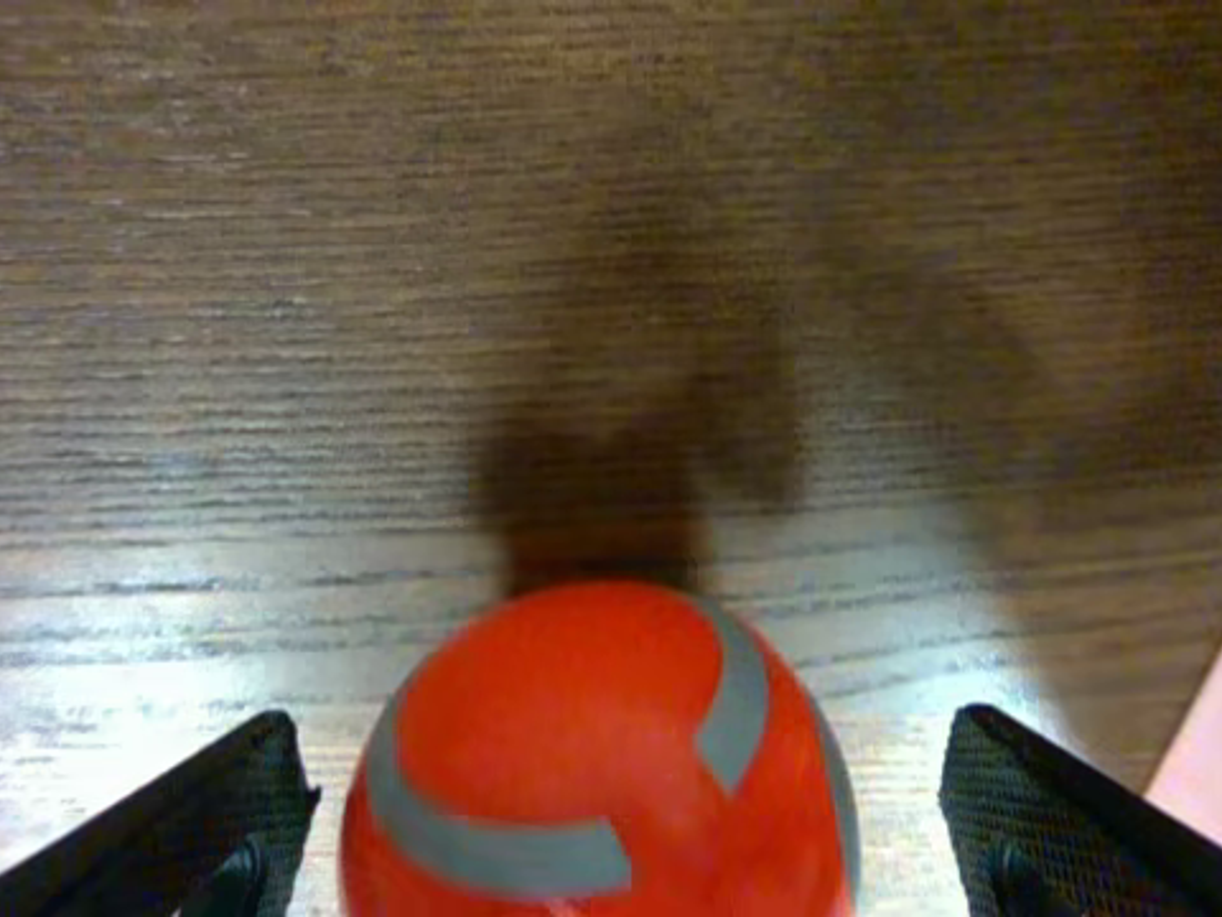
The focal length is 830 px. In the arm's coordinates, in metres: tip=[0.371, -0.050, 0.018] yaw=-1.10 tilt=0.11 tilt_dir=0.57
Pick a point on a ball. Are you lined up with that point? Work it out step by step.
Ball: at (599, 778)
Where the gripper would land: (626, 753)
Error right in the picture ≈ -0.002 m
Error up in the picture ≈ 0.009 m, ignoring height (the point only appears below the landing spot because of the viewpoint)
Picture right, in the arm's axes = (cos(yaw), sin(yaw)) = (cos(-1.10), sin(-1.10)) = (0.454, -0.891)
Picture up, in the arm's axes = (-sin(yaw), cos(yaw)) = (0.891, 0.454)
Move = error right × picture right + error up × picture up = -0.002 × (0.454, -0.891) + 0.009 × (0.891, 0.454) = (0.007, 0.006) m
Goal = tip + move = (0.371, -0.050) + (0.007, 0.006) = (0.378, -0.044) m
Length of the move = √(0.007² + 0.006²) = 0.009 m
Lined up (within 0.02 m)? 0.009 < 0.02, so yes
